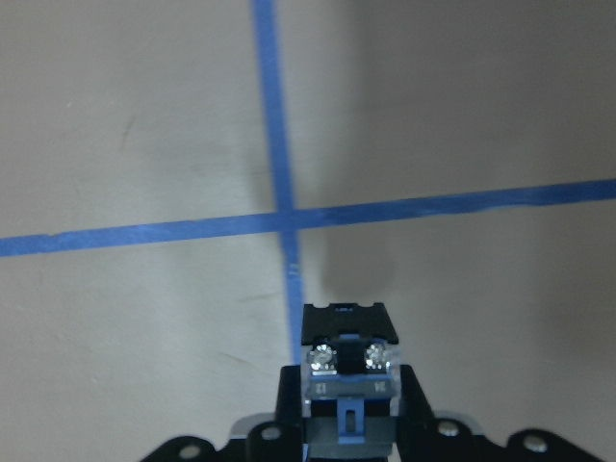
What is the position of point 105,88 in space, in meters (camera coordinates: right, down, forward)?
(-0.106, -0.073, 0.227)

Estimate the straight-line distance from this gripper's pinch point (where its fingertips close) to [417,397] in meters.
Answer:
0.04

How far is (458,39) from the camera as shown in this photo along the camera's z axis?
218 mm

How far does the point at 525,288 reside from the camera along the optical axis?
0.24 meters

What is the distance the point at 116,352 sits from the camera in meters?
0.26

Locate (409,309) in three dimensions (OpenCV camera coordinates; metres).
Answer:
(0.054, 0.044, 0.247)

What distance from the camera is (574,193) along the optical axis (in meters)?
0.23

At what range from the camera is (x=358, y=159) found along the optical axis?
23.1 centimetres

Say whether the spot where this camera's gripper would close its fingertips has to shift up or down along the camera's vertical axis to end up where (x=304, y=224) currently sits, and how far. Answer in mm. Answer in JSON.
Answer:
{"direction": "up", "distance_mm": 61}

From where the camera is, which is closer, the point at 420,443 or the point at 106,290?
the point at 420,443

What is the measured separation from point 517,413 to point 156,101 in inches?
10.53

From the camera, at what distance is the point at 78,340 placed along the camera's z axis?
25.8 cm

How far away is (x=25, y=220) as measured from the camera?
0.24 meters

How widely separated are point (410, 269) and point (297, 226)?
0.07 m

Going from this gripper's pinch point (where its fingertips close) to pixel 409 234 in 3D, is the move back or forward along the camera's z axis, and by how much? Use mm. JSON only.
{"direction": "forward", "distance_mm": 77}

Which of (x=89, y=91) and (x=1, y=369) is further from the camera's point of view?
(x=1, y=369)

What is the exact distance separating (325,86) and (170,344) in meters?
0.17

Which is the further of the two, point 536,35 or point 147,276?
point 147,276

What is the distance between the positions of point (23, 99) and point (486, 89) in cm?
23.8

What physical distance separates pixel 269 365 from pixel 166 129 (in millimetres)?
144

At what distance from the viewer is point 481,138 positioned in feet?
0.75

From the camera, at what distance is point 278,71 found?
0.22 m

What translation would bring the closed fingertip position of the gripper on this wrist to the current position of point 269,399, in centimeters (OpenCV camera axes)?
(-3.7, 4.4, 10.8)

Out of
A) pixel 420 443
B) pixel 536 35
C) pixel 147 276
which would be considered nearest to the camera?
pixel 420 443

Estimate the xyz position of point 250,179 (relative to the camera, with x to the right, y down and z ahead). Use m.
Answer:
(-0.032, -0.027, 0.234)

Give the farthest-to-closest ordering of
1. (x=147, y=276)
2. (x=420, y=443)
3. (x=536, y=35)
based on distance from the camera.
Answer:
(x=147, y=276)
(x=536, y=35)
(x=420, y=443)

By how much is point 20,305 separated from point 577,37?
33.0 centimetres
